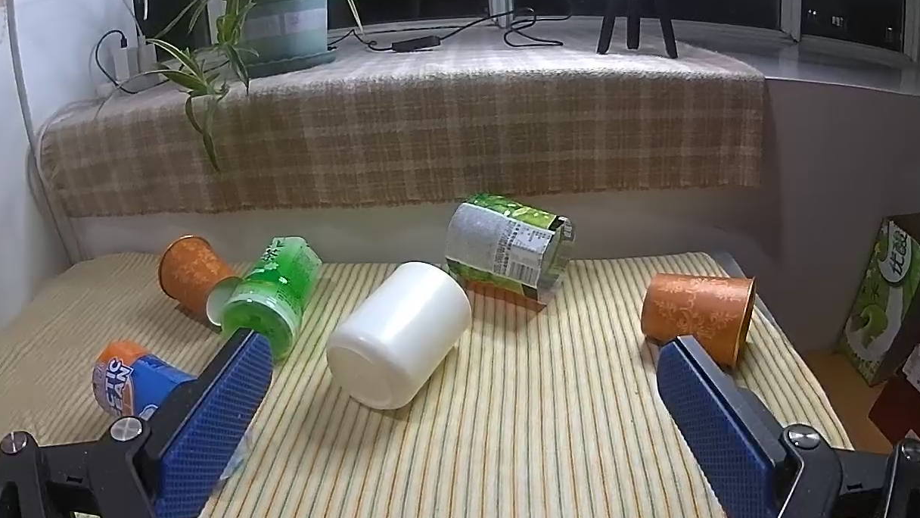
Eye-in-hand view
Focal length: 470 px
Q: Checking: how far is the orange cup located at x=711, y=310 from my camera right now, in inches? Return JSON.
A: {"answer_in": 11.6}
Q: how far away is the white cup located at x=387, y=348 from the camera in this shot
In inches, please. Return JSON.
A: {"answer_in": 11.0}
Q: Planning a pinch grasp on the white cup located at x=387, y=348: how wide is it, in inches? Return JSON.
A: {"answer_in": 2.6}
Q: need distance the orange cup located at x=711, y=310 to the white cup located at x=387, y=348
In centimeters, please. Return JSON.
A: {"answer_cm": 22.8}
